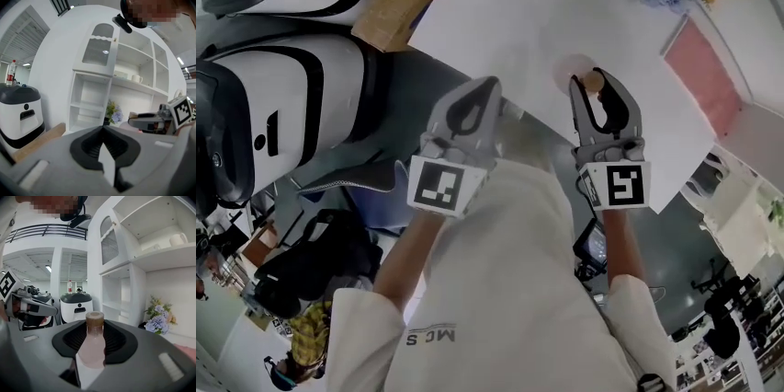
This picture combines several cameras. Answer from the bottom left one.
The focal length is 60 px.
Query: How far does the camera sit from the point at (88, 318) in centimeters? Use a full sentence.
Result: The point at (88, 318) has a depth from the camera of 10 centimeters.
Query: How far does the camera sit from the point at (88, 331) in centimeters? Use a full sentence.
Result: The point at (88, 331) has a depth from the camera of 10 centimeters.
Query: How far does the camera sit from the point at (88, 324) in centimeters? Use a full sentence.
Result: The point at (88, 324) has a depth from the camera of 10 centimeters.
